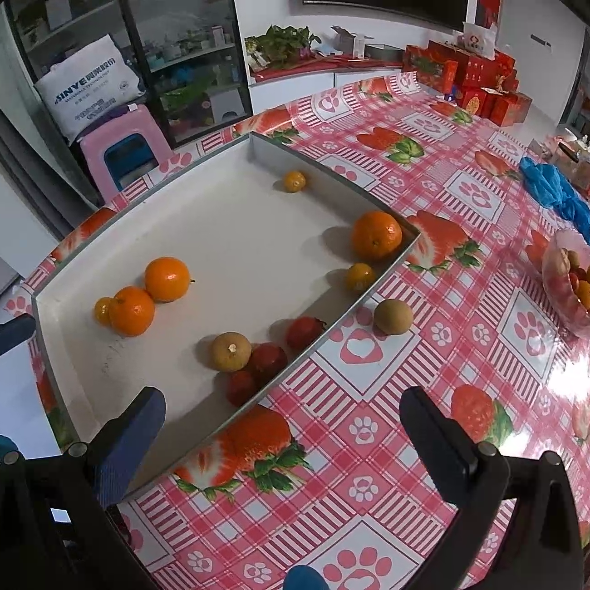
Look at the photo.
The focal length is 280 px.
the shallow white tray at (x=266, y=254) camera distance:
23.0 cm
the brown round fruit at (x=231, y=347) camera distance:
17.0 cm
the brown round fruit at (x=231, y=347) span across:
2.5 cm
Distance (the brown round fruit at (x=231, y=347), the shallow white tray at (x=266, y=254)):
9.3 cm
